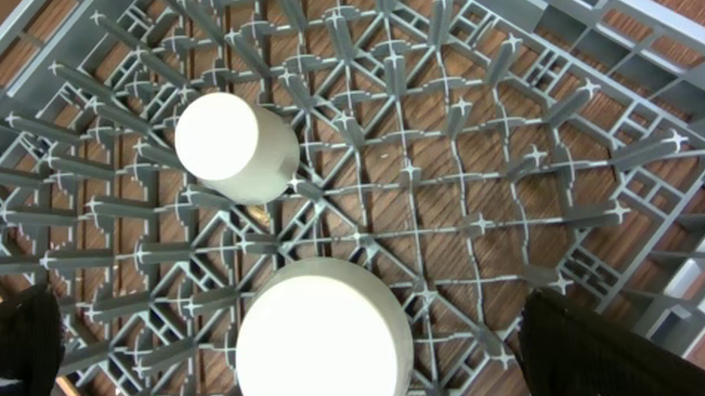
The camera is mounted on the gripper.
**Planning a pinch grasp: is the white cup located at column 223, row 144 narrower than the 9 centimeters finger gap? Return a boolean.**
true

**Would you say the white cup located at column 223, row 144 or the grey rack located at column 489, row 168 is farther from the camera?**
the grey rack

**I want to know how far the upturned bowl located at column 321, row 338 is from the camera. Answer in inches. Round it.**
11 inches

